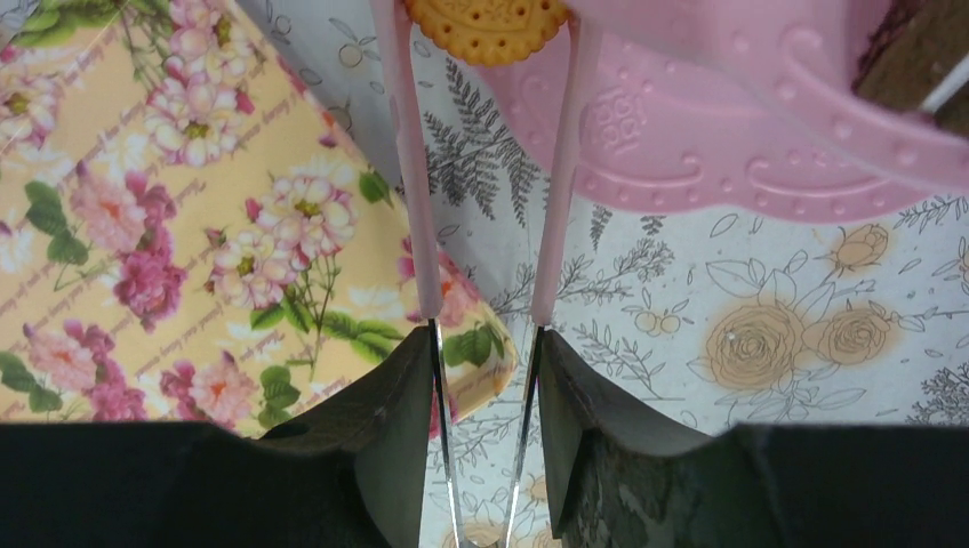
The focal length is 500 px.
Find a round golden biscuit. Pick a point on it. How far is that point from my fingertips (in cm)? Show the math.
Where the fingertips would meet: at (486, 340), depth ≈ 14.9 cm
Round golden biscuit: at (489, 31), depth ≈ 12.2 cm
Forward = object depth - fingertip depth = 12.2 - 14.9 = -2.7 cm
Right of the fingertips ≈ 0.1 cm
Down from the fingertips ≈ -8.0 cm
Distance = √(forward² + right² + down²) = √((-2.7)² + 0.1² + (-8.0)²) = 8.4 cm
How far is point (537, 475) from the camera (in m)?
0.241
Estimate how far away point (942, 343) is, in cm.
20.5
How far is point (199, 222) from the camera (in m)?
0.202
